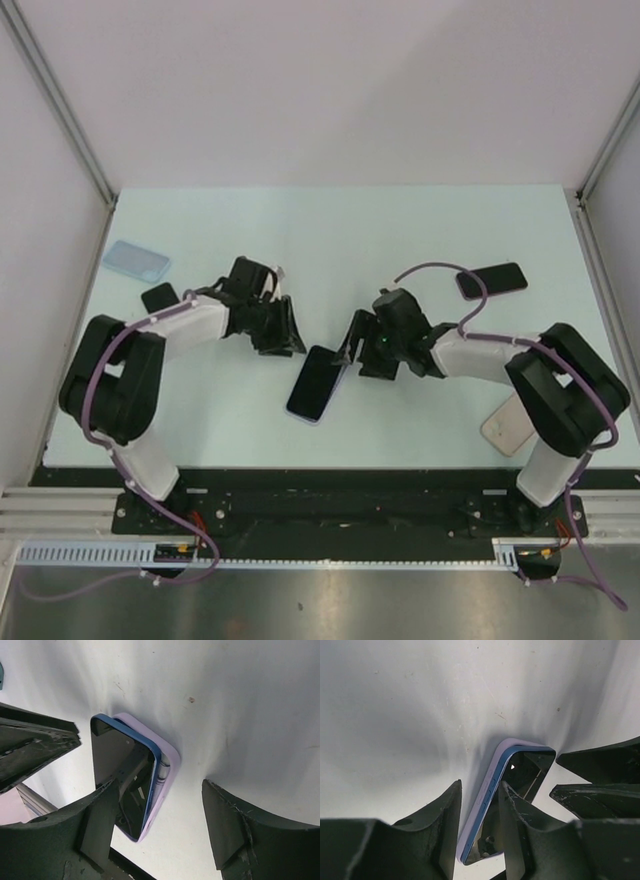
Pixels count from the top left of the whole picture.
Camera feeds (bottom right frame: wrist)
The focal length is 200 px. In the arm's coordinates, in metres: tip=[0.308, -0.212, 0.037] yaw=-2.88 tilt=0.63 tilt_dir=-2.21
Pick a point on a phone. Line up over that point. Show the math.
Phone: at (530, 767)
Spot straight below the gripper: (466, 769)
Error right in the image ≈ 0.054 m
Error up in the image ≈ -0.005 m
Image right, in the arm's axes = (cos(yaw), sin(yaw)) = (cos(-2.88), sin(-2.88)) = (-0.966, -0.259)
Image up, in the arm's axes = (-sin(yaw), cos(yaw)) = (0.259, -0.966)
Move = error right * image right + error up * image up = 0.054 * (-0.966, -0.259) + (-0.005) * (0.259, -0.966) = (-0.053, -0.009) m
Target = tip + move = (0.308, -0.212) + (-0.053, -0.009) = (0.255, -0.221) m
Distance to move = sqrt((-0.053)^2 + (-0.009)^2) = 0.054 m
Lined up before moving (within 0.02 m)? 0.054 >= 0.02, so no
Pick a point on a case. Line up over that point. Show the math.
Case: at (481, 799)
Spot straight below the gripper: (466, 769)
Error right in the image ≈ 0.011 m
Error up in the image ≈ -0.033 m
Image right, in the arm's axes = (cos(yaw), sin(yaw)) = (cos(-2.88), sin(-2.88)) = (-0.966, -0.259)
Image up, in the arm's axes = (-sin(yaw), cos(yaw)) = (0.259, -0.966)
Move = error right * image right + error up * image up = 0.011 * (-0.966, -0.259) + (-0.033) * (0.259, -0.966) = (-0.019, 0.029) m
Target = tip + move = (0.308, -0.212) + (-0.019, 0.029) = (0.289, -0.183) m
Distance to move = sqrt((-0.019)^2 + 0.029^2) = 0.035 m
Lined up before moving (within 0.02 m)? 0.035 >= 0.02, so no
